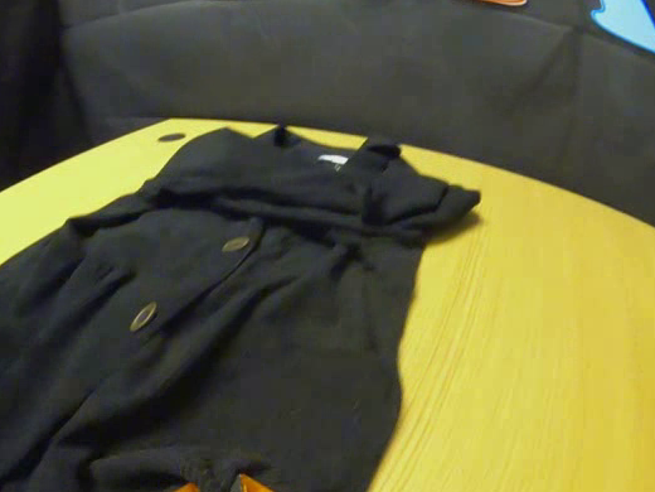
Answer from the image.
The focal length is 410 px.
Find the difference in distance from the camera, pixel [142, 218] versus pixel [135, 380]. Measure in centimeters. Tell me briefly.
Around 21.4cm, I think.
Determine the distance from pixel [362, 76] to pixel [367, 466]. Measure in centimeters. Answer in a sentence.
My estimate is 67.4cm.
In this picture, how far from the camera is pixel [261, 316], in centimeters? Tell me briefly.
31.3cm from the camera.
What is the depth value of pixel [367, 466], in centimeters? Answer in a sentence.
It's 21.1cm away.
Please tell me the depth of pixel [496, 143] as seen from the camera. Measure in centimeters. Answer in a sentence.
It's about 65.2cm away.
